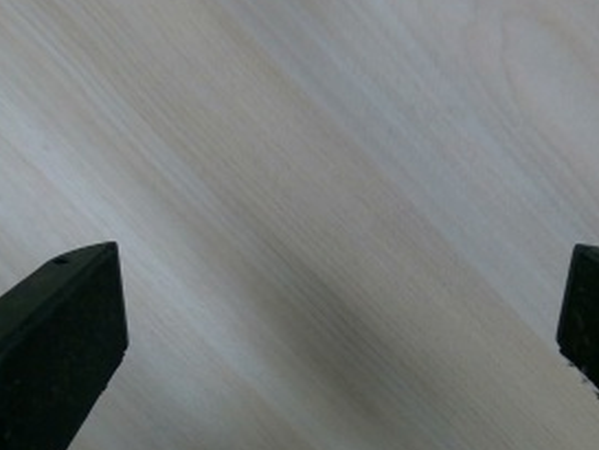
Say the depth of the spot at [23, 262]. 15.7 centimetres
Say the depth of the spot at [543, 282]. 16.1 centimetres
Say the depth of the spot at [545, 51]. 16.3 centimetres
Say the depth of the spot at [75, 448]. 15.5 centimetres
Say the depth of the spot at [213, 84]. 16.0 centimetres
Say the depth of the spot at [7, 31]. 15.8 centimetres
